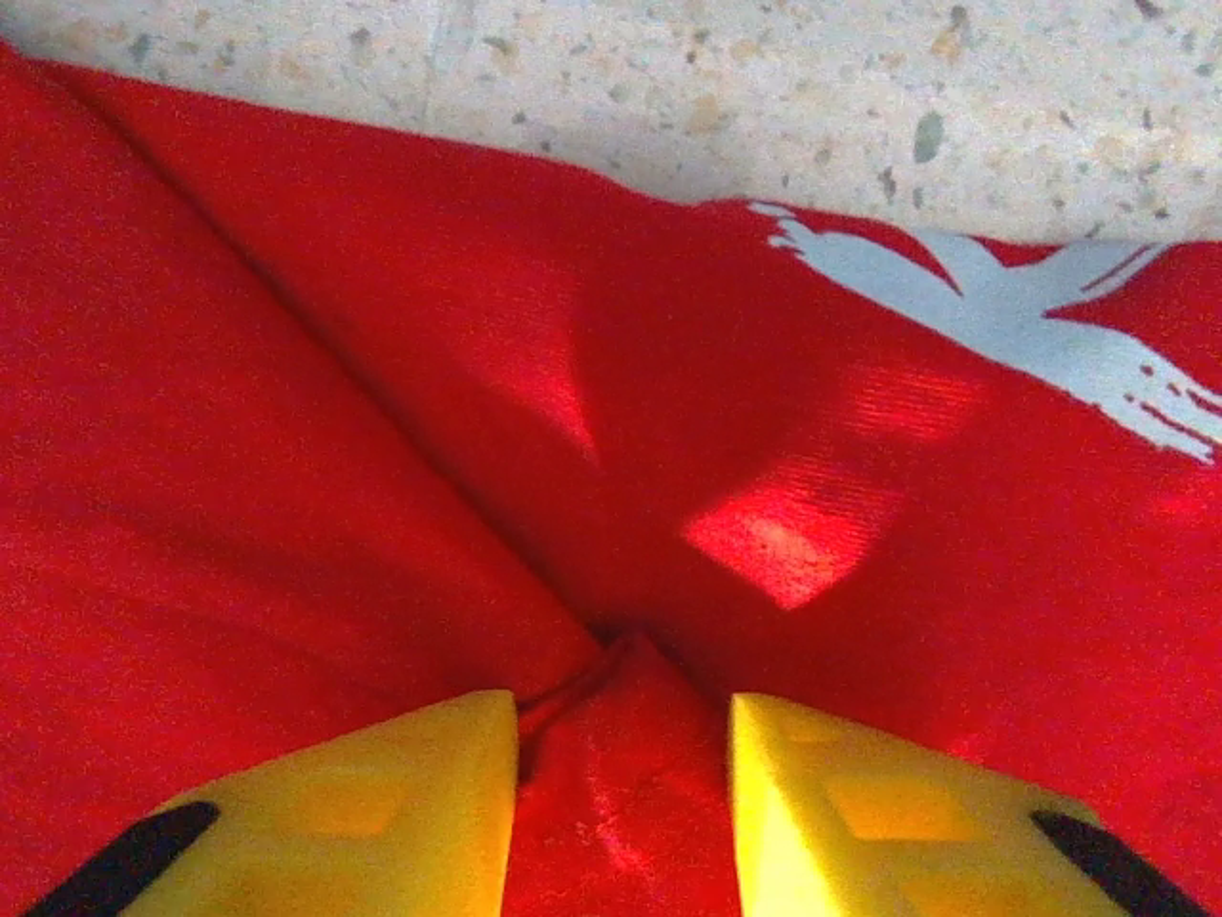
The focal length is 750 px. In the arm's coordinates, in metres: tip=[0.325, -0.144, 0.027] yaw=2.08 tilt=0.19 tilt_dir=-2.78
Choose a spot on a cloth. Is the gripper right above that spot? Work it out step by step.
Cloth: at (388, 425)
Where the gripper would land: (620, 723)
Gap right in the picture: about -0.028 m
Gap up in the picture: about 0.038 m
Picture right, in the arm's axes = (cos(yaw), sin(yaw)) = (cos(2.08), sin(2.08)) = (-0.487, 0.873)
Picture up, in the arm's axes = (-sin(yaw), cos(yaw)) = (-0.873, -0.487)
Move = gap right * picture right + gap up * picture up = -0.028 * (-0.487, 0.873) + 0.038 * (-0.873, -0.487) = (-0.020, -0.043) m
Target = tip + move = (0.325, -0.144) + (-0.020, -0.043) = (0.305, -0.187) m
Length of the move = sqrt((-0.020)^2 + (-0.043)^2) = 0.047 m
Lined up (within 0.02 m)? 0.047 >= 0.02, so no
